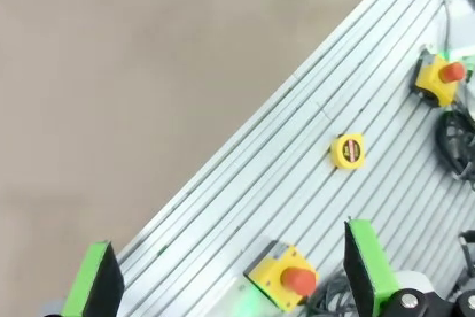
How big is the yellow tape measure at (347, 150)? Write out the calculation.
Physical size ~ 5.9 cm
Endpoints: (347, 133), (347, 169)
Apparent size = 169 - 133 = 36 px
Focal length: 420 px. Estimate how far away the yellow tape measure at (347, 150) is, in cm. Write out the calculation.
Distance from the camera = focal length * physical size / apparent size = 420 * 5.9 / 36 = 68.8 cm
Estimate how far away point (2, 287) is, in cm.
35.5
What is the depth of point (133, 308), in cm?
53.2
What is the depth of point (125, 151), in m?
0.424
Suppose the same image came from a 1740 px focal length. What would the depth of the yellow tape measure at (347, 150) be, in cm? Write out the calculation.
Distance from the camera = focal length * physical size / apparent size = 1740 * 5.9 / 36 = 285.2 cm
